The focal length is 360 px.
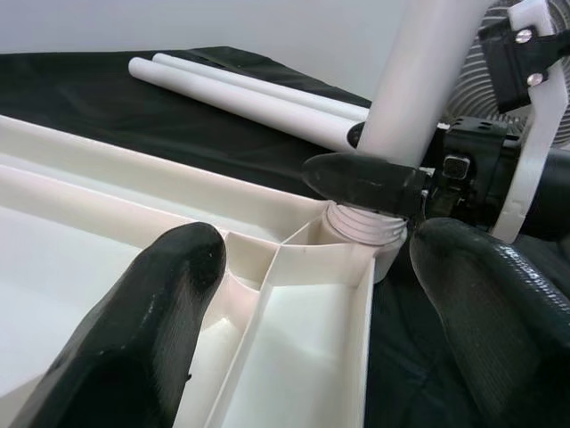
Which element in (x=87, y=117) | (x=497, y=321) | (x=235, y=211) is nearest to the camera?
(x=497, y=321)

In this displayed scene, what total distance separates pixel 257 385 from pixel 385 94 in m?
0.146

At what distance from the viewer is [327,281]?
0.676 ft

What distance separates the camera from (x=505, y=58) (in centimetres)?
14.6

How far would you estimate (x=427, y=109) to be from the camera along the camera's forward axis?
16.6 centimetres

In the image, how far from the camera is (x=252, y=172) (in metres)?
0.304

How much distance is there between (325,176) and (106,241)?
0.431ft

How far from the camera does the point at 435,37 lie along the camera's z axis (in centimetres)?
15.3

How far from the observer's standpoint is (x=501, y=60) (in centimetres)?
14.7

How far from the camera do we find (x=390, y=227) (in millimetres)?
189

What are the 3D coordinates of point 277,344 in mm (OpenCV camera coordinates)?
(-5, 62, 172)

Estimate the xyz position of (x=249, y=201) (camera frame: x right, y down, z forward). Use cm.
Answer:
(-2.4, -0.7, 23.0)

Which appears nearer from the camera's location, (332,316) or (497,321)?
(497,321)

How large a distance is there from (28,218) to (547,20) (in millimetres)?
271

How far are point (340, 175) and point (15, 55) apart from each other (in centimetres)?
42.3

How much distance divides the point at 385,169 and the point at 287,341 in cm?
9.4

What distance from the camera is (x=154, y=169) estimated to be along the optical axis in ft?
0.768

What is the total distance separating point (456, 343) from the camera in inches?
3.10

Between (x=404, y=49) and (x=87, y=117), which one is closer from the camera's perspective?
(x=404, y=49)

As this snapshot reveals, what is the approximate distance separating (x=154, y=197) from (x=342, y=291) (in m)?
0.137

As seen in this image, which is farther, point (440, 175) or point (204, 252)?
point (440, 175)

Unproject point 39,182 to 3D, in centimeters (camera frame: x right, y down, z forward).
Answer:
(-16.1, -2.0, 23.3)

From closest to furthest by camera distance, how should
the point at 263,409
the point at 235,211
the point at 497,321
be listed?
the point at 497,321
the point at 263,409
the point at 235,211
